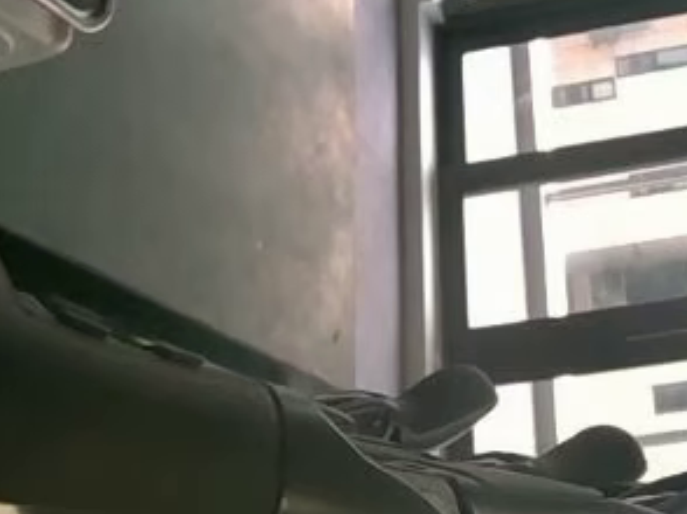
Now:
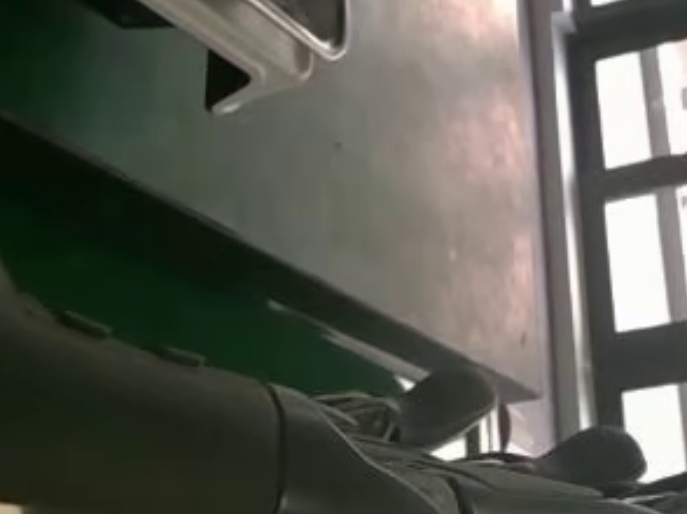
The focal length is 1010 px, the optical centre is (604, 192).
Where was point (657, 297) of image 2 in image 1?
[515, 295]
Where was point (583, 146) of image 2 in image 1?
[444, 138]
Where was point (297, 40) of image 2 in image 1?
[50, 10]
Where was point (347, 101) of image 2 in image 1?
[138, 80]
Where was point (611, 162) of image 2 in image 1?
[472, 156]
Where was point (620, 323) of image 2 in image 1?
[473, 320]
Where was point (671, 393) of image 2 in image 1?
[524, 392]
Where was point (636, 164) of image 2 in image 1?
[499, 160]
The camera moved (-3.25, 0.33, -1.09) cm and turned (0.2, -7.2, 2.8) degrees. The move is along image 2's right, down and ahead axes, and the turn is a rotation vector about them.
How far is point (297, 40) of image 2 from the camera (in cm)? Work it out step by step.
Same point in image 1: (50, 10)
Lens distortion: small
Without the rotation = (50, 10) rotated by (-0.2, 7.2, -2.8) degrees = (198, 47)
Disparity in x = 198 − 297 = -99 px
Pixels from centre = 198 − 604 = -406 px
Depth = (focal length × move right − pixels from centre × move ahead) ÷ disparity = (1010 × (-3.25) − (-406) × (-1.09)) ÷ (-99) = (-3282.5 − 442.54) ÷ (-99) = -3725.04 ÷ (-99) = 37.6 cm
